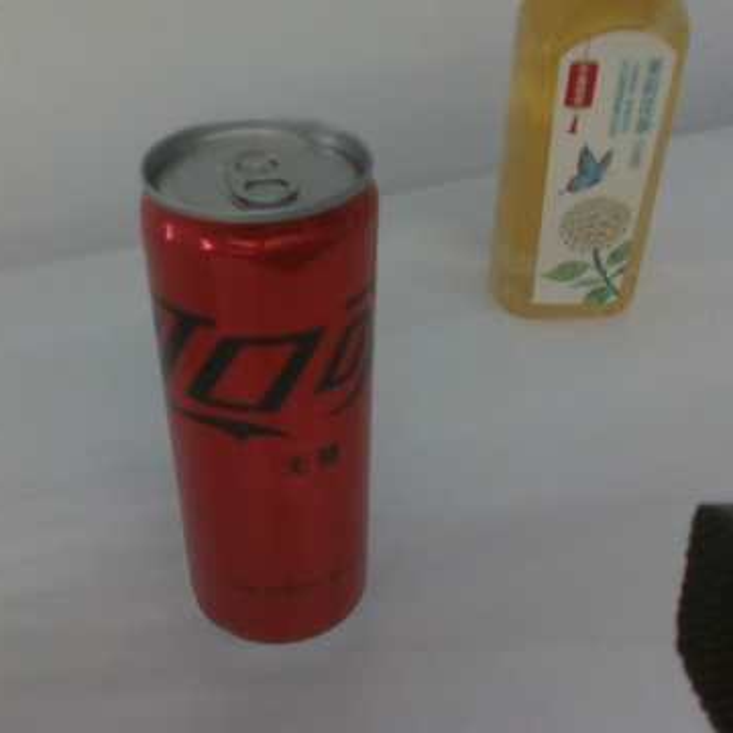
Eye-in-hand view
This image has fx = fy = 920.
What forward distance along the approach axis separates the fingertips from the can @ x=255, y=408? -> 0.103 metres.
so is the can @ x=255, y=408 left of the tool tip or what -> Yes.
